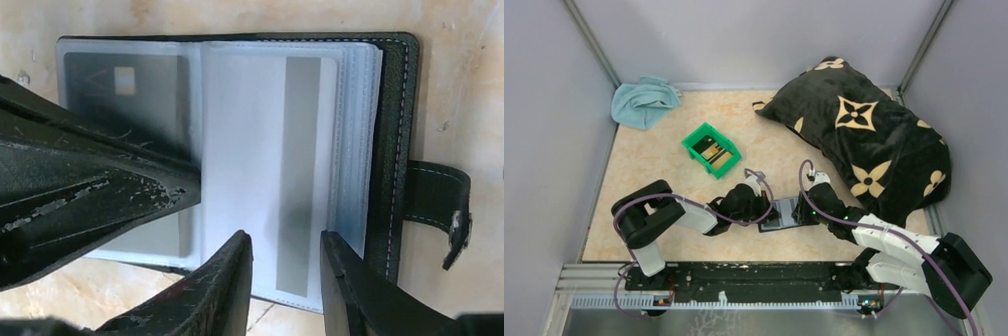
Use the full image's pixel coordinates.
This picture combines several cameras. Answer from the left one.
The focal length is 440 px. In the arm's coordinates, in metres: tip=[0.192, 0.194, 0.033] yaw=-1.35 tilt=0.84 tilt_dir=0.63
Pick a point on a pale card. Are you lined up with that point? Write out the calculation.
Pale card: pixel (265, 166)
Spot straight below the gripper: (299, 232)
Error right in the picture: about -0.013 m
Error up in the picture: about 0.024 m
Picture right, in the arm's axes = (cos(yaw), sin(yaw)) = (cos(-1.35), sin(-1.35)) = (0.219, -0.976)
Picture up, in the arm's axes = (-sin(yaw), cos(yaw)) = (0.976, 0.219)
Move = error right * picture right + error up * picture up = -0.013 * (0.219, -0.976) + 0.024 * (0.976, 0.219) = (0.021, 0.018) m
New position = tip + move = (0.192, 0.194) + (0.021, 0.018) = (0.213, 0.212) m
Distance to move = sqrt(0.021^2 + 0.018^2) = 0.028 m
Lined up (within 0.02 m)? 0.028 >= 0.02, so no
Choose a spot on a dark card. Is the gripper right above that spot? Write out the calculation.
Dark card: pixel (129, 85)
Spot straight below the gripper: (299, 232)
Error right in the picture: about -0.074 m
Error up in the picture: about 0.054 m
Picture right, in the arm's axes = (cos(yaw), sin(yaw)) = (cos(-1.35), sin(-1.35)) = (0.219, -0.976)
Picture up, in the arm's axes = (-sin(yaw), cos(yaw)) = (0.976, 0.219)
Move = error right * picture right + error up * picture up = -0.074 * (0.219, -0.976) + 0.054 * (0.976, 0.219) = (0.036, 0.084) m
New position = tip + move = (0.192, 0.194) + (0.036, 0.084) = (0.228, 0.278) m
Distance to move = sqrt(0.036^2 + 0.084^2) = 0.091 m
Lined up (within 0.02 m)? 0.091 >= 0.02, so no
